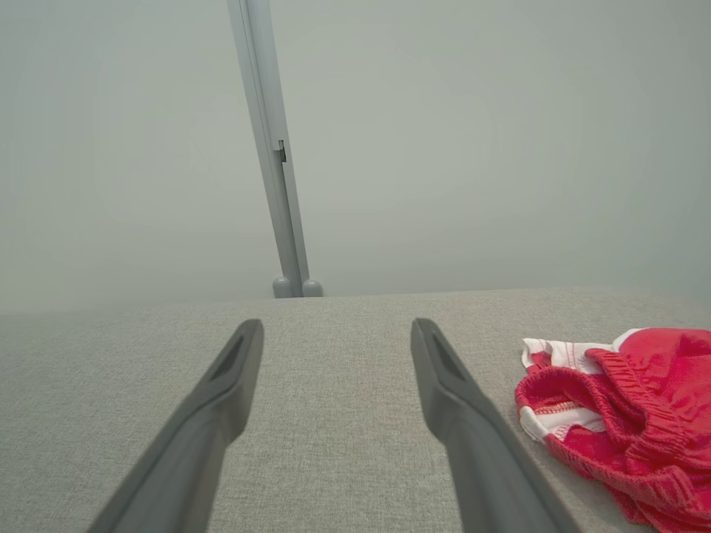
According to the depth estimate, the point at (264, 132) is 63.2 cm from the camera.
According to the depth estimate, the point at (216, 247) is 73.0 cm from the camera.
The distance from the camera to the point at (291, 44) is 56.0 cm.
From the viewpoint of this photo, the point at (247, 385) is 8.3 cm away.
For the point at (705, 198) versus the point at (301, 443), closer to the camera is the point at (301, 443).
